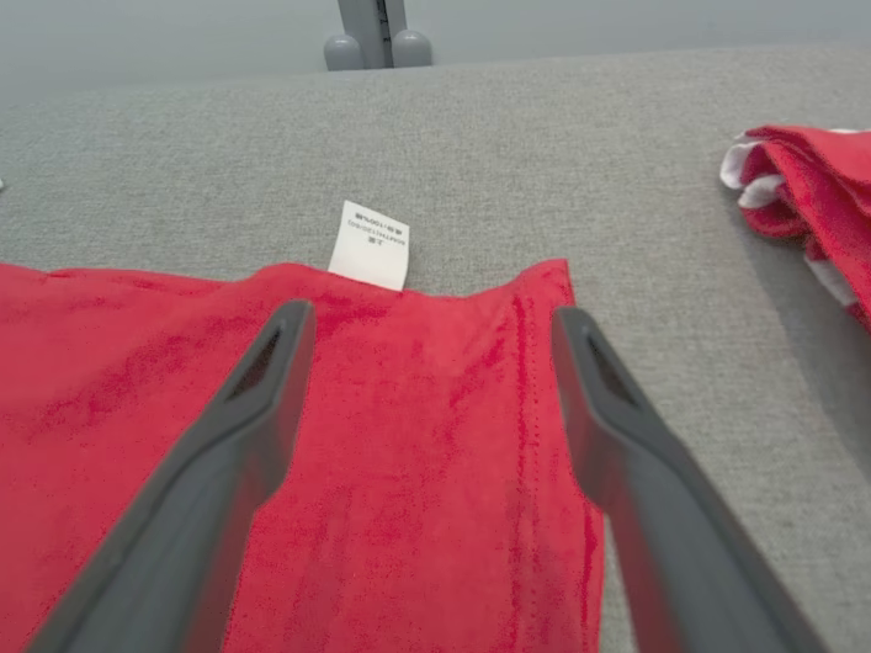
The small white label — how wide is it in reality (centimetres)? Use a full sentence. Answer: The physical width of the small white label comes out to 2.5 centimetres.
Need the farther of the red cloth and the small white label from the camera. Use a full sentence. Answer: Of the red cloth and the small white label, the camera is farther from the small white label.
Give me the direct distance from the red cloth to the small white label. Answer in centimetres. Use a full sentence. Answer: The red cloth and the small white label sit about 7.7 centimetres from each other.
